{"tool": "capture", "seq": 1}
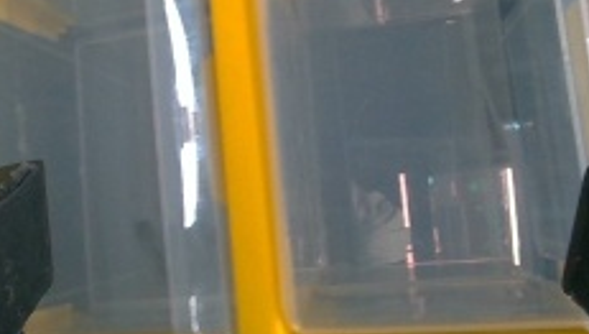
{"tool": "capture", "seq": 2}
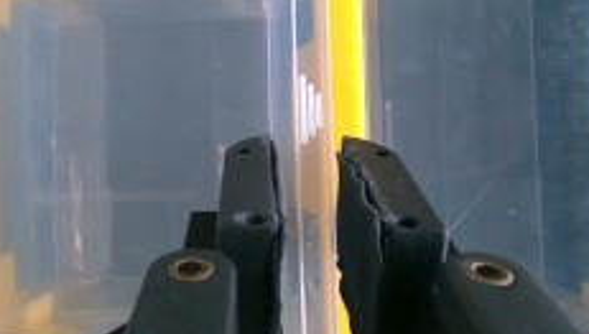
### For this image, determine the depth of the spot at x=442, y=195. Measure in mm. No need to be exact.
211

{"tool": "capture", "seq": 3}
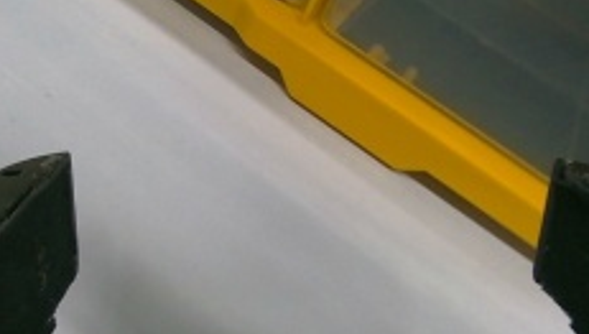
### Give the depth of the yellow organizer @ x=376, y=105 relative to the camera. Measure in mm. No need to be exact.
195

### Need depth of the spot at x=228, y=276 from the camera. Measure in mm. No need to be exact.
157

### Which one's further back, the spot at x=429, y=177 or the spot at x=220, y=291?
spot at x=429, y=177

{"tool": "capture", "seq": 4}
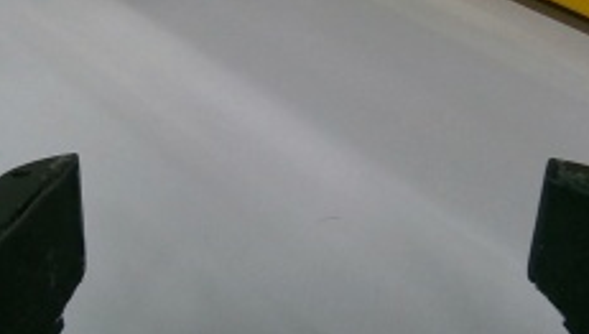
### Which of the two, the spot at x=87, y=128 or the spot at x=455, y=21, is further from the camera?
spot at x=455, y=21

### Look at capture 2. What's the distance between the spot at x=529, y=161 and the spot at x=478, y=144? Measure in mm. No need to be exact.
19

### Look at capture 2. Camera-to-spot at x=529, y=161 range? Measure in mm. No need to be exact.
209

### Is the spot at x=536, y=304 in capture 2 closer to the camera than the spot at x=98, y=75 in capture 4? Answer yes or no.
Yes

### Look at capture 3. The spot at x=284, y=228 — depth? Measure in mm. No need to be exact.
174

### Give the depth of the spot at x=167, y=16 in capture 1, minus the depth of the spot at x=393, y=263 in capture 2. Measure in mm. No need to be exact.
72

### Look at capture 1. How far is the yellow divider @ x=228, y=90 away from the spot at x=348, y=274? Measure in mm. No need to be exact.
57

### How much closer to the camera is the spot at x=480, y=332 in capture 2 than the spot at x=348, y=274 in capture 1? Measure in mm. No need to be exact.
82

